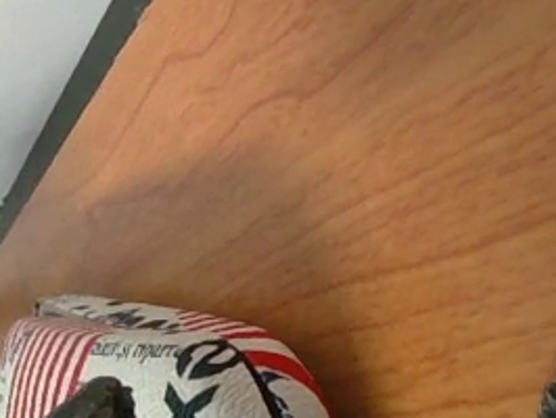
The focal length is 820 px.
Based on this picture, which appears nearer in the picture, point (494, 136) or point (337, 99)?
point (494, 136)

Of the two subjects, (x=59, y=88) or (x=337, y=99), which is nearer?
(x=337, y=99)

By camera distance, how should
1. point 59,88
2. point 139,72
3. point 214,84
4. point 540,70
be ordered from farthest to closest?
1. point 59,88
2. point 139,72
3. point 214,84
4. point 540,70

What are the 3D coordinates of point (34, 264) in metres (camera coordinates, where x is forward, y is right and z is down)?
(0.314, -0.091, 0.020)

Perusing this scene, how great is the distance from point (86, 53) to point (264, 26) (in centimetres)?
15.1

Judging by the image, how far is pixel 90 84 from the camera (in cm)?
26.8

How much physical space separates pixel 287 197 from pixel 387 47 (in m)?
0.04

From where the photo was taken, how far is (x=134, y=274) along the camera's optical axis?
0.22 m

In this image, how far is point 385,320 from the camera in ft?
0.41

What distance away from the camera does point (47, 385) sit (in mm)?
166

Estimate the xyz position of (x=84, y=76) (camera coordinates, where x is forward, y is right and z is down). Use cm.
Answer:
(27.8, -6.5, -4.5)

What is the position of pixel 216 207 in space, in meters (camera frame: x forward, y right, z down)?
(0.169, -0.012, -0.001)

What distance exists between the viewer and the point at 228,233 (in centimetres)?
16.6

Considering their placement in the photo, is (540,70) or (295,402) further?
(295,402)

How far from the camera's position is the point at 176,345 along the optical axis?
133 mm

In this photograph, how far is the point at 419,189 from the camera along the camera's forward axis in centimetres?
11.2

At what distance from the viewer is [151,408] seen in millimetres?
128

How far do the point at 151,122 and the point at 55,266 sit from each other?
0.11 metres

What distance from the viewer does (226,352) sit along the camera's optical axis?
0.13 metres

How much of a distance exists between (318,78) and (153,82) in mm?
67

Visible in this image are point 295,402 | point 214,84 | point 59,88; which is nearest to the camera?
point 295,402

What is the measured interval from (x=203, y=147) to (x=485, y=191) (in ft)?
0.26
